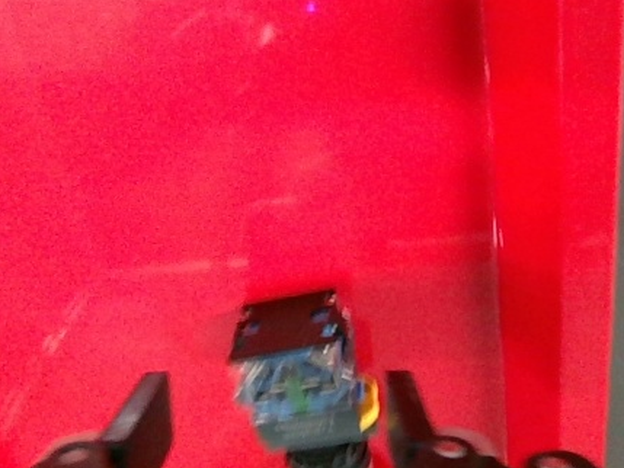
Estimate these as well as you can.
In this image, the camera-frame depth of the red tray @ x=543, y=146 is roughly 14 centimeters.
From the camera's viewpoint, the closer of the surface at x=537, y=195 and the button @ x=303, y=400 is the surface at x=537, y=195.
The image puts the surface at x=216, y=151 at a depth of 17 centimeters.
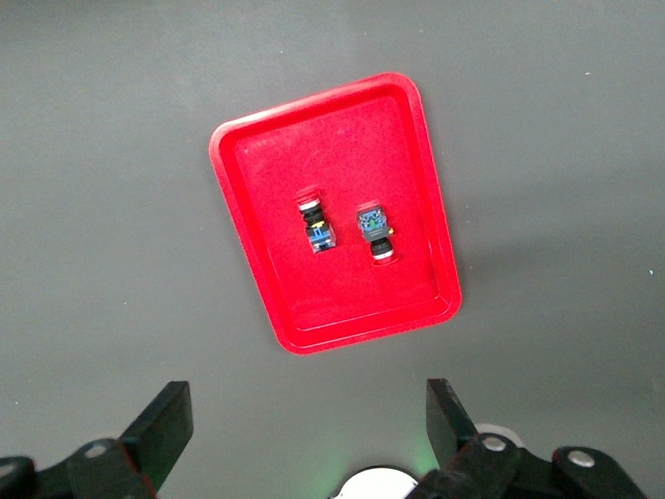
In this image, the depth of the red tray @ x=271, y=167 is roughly 53 centimeters.
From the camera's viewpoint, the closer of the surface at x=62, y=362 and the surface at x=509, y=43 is the surface at x=509, y=43.
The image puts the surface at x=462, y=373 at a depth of 62 centimeters.
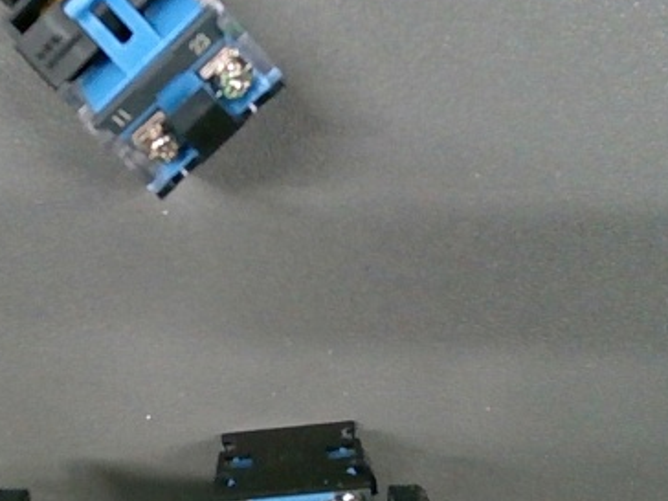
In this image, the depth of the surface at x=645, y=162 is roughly 16 centimeters.
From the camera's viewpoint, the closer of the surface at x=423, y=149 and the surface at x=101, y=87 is the surface at x=101, y=87.
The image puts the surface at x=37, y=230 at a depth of 15 centimeters.
